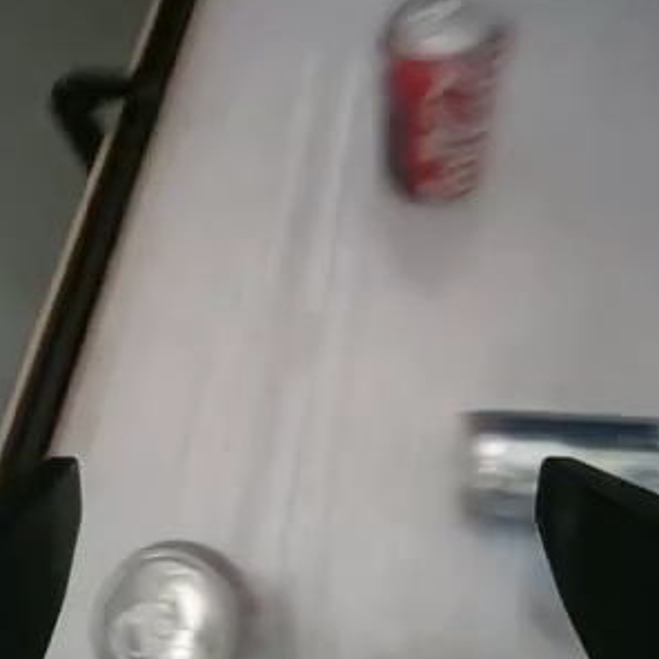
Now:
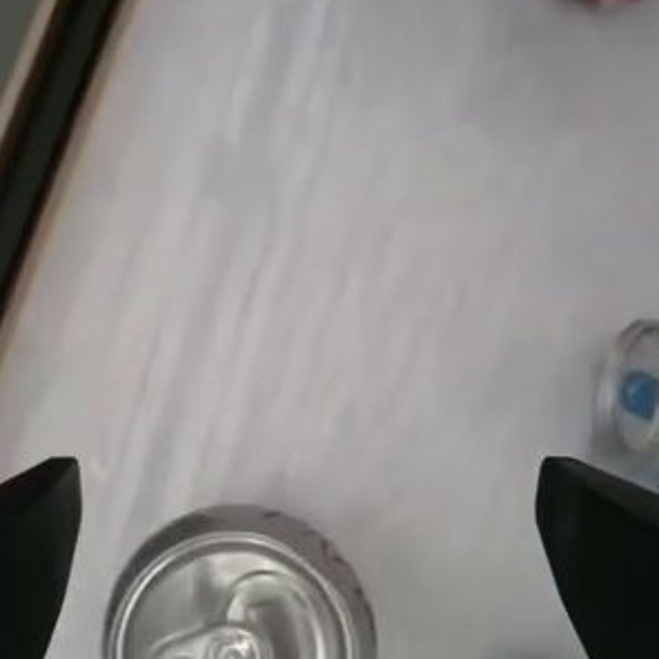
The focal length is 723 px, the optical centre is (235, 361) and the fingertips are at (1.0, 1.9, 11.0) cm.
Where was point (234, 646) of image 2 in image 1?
[164, 614]
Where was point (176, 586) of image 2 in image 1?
[133, 582]
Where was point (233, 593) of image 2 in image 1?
[162, 585]
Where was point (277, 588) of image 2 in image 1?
[187, 579]
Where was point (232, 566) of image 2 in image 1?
[163, 570]
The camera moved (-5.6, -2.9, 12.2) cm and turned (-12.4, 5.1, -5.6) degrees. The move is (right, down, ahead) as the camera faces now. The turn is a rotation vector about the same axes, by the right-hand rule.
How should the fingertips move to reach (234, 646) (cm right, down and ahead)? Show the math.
Same point in image 1: (164, 614)
Lens distortion: small
With the camera's turn undone = (164, 614) rotated by (12.4, -5.1, 5.6) degrees = (87, 440)
Parallax in y = 440 - 646 = -206 px
Pixels from centre = 440 - 361 = 79 px
Depth = (focal length × move down - pixels from centre × move ahead) / parallax = (723 × (-2.9) - 79 × 12.2) / (-206) = (-2096.7 - 963.8) / (-206) = -3060.5 / (-206) = 14.9 cm
Right of the camera = (x - centre x) × depth / focal length = (234 - 235) × 14.9 / 723 = 0.0 cm
Down from the camera = (y - centre y) × depth / focal length = (646 - 361) × 14.9 / 723 = 5.9 cm
From the fingertips = (right, down, depth) - fingertips = (0.0, 5.9, 14.9) - (1.0, 1.9, 11.0) = (-1.0, 4.0, 3.9) cm
Would the fingertips close on that exact spot? no
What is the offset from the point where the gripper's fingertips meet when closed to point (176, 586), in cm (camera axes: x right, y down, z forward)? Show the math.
Same point in image 1: (133, 582)
Lens distortion: small
With the camera's turn undone = (133, 582) rotated by (12.4, -5.1, 5.6) degrees = (58, 408)
Parallax in y = 408 - 586 = -178 px
Pixels from centre = 408 - 361 = 47 px
Depth = (focal length × move down - pixels from centre × move ahead) / parallax = (723 × (-2.9) - 47 × 12.2) / (-178) = (-2096.7 - 573.4) / (-178) = -2670.1 / (-178) = 15.0 cm
Right of the camera = (x - centre x) × depth / focal length = (176 - 235) × 15.0 / 723 = -1.2 cm
Down from the camera = (y - centre y) × depth / focal length = (586 - 361) × 15.0 / 723 = 4.7 cm
From the fingertips = (right, down, depth) - fingertips = (-1.2, 4.7, 15.0) - (1.0, 1.9, 11.0) = (-2.2, 2.8, 4.0) cm
Would the fingertips close on that exact spot? no
